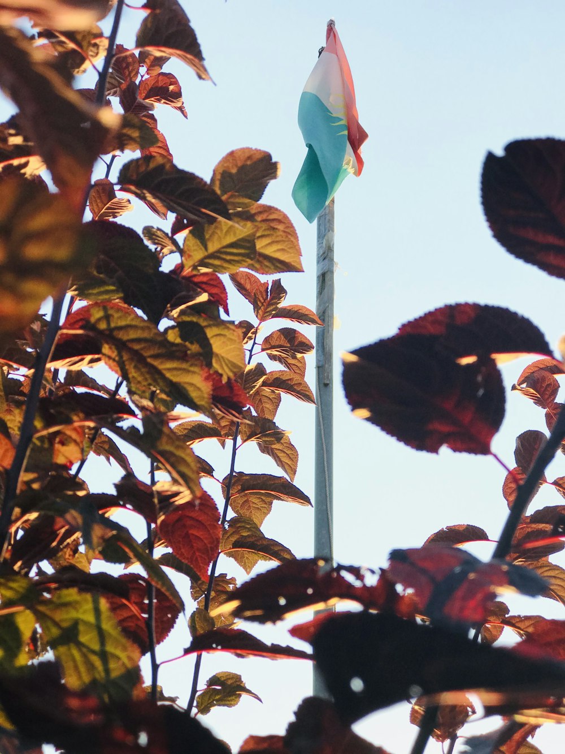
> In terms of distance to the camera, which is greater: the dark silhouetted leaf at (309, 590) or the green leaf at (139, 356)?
The green leaf
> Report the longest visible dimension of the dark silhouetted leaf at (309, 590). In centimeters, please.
7.0 cm
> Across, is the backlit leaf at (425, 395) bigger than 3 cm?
Yes
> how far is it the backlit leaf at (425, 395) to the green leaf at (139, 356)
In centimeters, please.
13.7 cm
